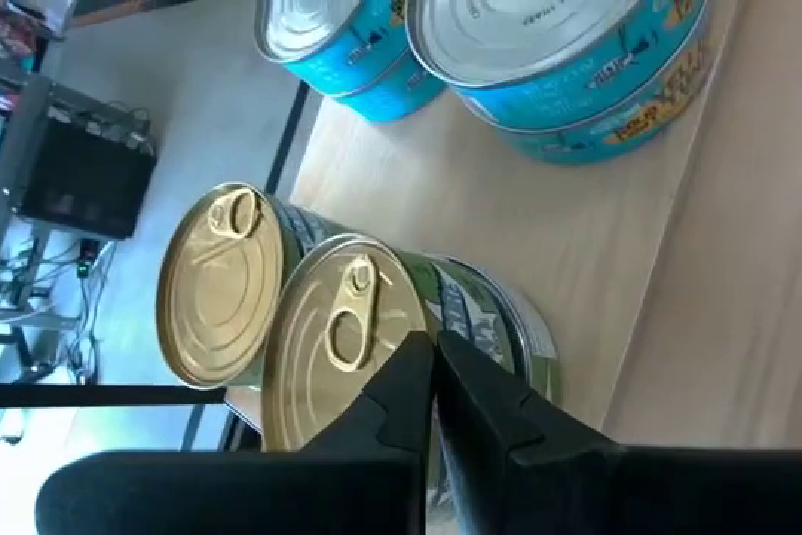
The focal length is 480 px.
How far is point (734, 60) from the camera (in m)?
0.197
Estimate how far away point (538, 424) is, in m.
0.064
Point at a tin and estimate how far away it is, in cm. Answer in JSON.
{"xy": [404, 89], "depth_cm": 22.1}
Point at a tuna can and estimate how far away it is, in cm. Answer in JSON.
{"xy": [542, 61], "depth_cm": 12.9}
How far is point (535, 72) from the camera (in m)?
0.130
